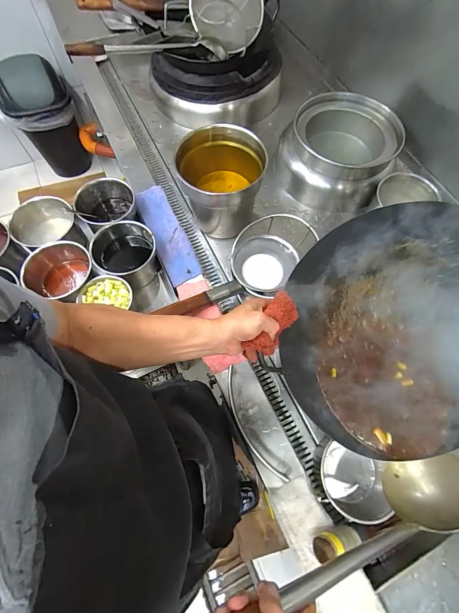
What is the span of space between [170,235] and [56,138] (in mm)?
1336

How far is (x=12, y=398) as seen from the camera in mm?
185

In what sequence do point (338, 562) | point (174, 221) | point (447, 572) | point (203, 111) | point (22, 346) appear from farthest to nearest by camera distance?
point (203, 111), point (174, 221), point (447, 572), point (338, 562), point (22, 346)

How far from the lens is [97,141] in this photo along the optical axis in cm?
164.4

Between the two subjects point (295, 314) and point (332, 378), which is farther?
point (332, 378)

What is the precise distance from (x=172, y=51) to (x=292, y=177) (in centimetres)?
56.6

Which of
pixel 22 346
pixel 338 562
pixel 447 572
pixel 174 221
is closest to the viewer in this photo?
pixel 22 346

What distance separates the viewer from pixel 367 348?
0.59 m

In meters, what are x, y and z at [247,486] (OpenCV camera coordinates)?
(0.077, 0.753, 1.213)

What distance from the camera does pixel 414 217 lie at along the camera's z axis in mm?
463

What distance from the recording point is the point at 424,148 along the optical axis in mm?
1053

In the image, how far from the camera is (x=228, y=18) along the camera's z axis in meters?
1.10

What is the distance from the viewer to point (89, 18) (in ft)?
4.04

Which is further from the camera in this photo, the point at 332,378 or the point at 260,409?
the point at 260,409

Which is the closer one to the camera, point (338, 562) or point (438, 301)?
point (338, 562)

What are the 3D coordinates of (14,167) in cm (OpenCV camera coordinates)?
(-138.3, -89.3, 186.5)

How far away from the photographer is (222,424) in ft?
2.36

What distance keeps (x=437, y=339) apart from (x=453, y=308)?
2.65 inches

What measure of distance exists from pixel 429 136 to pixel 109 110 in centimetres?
113.5

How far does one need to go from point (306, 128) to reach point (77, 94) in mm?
1433

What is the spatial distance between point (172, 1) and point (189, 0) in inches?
2.85

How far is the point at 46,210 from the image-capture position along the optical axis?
0.78 meters

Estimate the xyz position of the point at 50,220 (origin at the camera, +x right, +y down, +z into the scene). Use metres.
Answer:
(-0.498, -0.238, 0.807)
